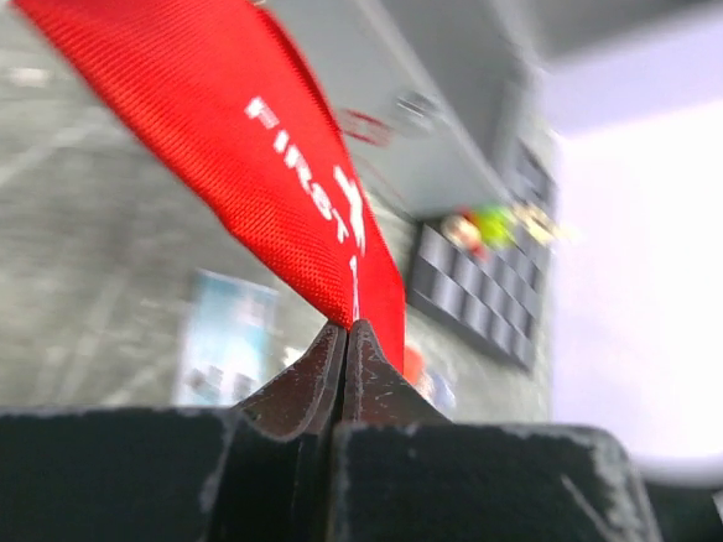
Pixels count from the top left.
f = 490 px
Query: please estimate depth for the point at (710,295)
Give it in m. Reply in plain English.
Result: Around 0.704 metres.
Query: Looking at this photo, is the point at (206,255) farther from the camera than the point at (482,135)?
Result: nope
Query: How far does the point at (116,155) lie from the point of view of this shot, in m? Reply in plain English.
Result: About 0.285 metres from the camera.
Query: What's the distance to the point at (147,159) from the camera position, in m? Reply in plain English.
Result: The depth is 0.299 metres.
Query: Please determine how far apart the point at (710,295) and the point at (635,118) are. Give it in m. Reply in plain English.
Result: Close to 0.315 metres.
